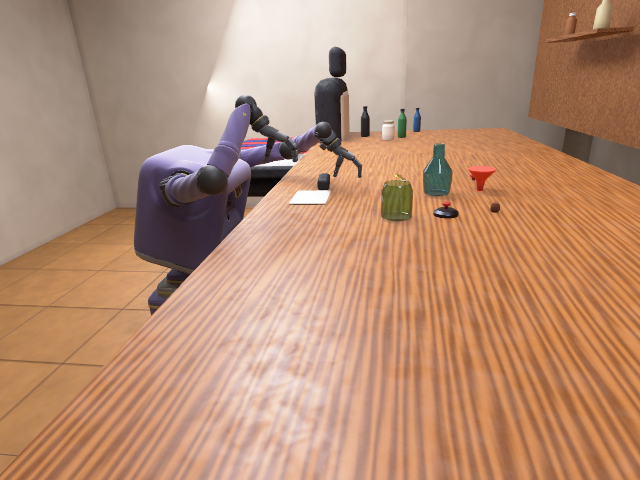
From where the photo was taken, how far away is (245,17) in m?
3.990

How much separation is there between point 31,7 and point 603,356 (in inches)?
194.37

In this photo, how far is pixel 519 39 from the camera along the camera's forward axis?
12.003 ft

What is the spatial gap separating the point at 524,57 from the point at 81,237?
14.793ft

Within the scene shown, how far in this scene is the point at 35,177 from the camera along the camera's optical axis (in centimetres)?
380.0

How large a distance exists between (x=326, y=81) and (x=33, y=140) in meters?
2.864

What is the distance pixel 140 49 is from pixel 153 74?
10.30 inches

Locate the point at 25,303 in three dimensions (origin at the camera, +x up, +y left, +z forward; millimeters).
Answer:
(-438, 2029, 2821)

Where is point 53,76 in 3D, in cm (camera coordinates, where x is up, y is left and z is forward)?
(159.6, 260.2, 399.7)

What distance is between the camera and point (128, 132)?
4593 millimetres

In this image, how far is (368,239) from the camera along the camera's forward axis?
46.05 inches

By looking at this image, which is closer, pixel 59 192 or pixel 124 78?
pixel 59 192

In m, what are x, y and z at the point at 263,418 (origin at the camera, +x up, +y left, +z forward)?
(-0.248, 0.078, 0.569)

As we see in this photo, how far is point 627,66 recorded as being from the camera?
7.080 ft

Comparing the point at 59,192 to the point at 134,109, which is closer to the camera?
the point at 59,192

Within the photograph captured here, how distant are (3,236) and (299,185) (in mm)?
3109

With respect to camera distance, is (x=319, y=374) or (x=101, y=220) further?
(x=101, y=220)

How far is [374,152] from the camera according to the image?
2.473 m

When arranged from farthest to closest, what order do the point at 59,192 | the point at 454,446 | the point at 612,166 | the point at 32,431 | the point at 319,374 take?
the point at 59,192
the point at 612,166
the point at 32,431
the point at 319,374
the point at 454,446

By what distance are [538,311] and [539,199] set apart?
804mm

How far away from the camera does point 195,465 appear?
504 millimetres

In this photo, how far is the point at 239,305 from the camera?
2.815ft

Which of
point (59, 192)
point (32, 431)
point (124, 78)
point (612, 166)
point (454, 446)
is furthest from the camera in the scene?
point (124, 78)
